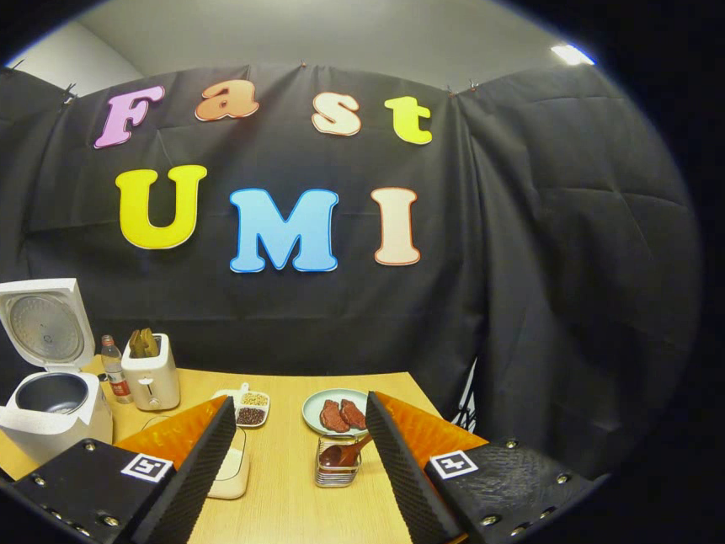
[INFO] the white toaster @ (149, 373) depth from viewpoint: 16.7 in
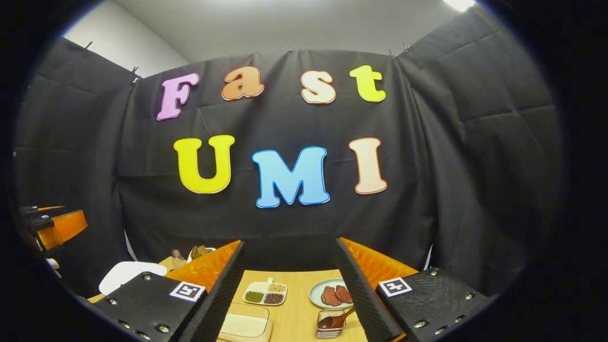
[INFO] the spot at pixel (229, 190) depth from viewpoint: 32.8 in
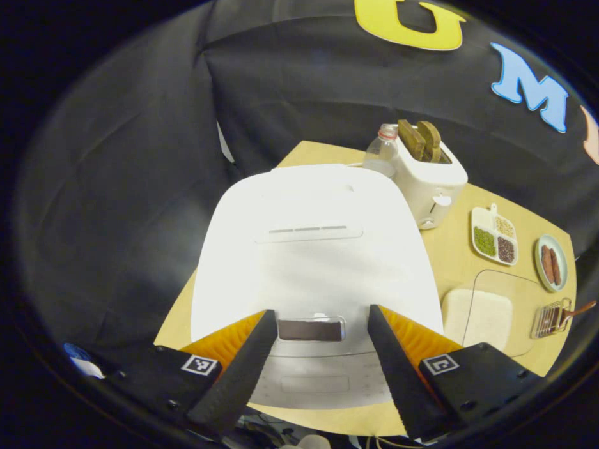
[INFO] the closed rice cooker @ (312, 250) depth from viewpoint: 7.8 in
